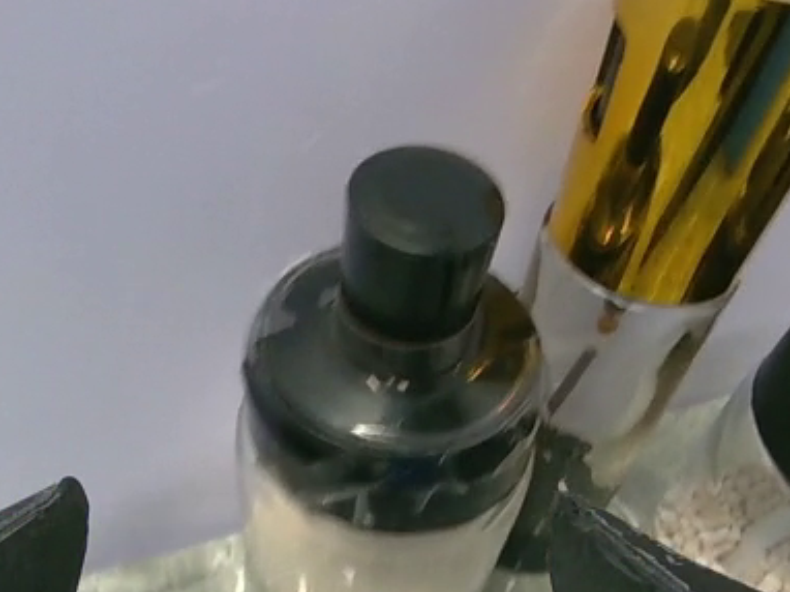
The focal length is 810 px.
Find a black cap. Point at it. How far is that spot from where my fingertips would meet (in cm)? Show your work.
Where the fingertips would meet: at (314, 509), depth ≈ 14.9 cm
Black cap: at (424, 212), depth ≈ 12.1 cm
Forward = object depth - fingertip depth = 12.1 - 14.9 = -2.8 cm
Right of the fingertips ≈ 1.8 cm
Down from the fingertips ≈ -4.8 cm
Distance = sqrt(forward^2 + right^2 + down^2) = sqrt((-2.8)^2 + 1.8^2 + (-4.8)^2) = 5.8 cm
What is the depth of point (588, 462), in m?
0.218
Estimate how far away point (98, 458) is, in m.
0.201
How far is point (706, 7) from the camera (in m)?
0.116
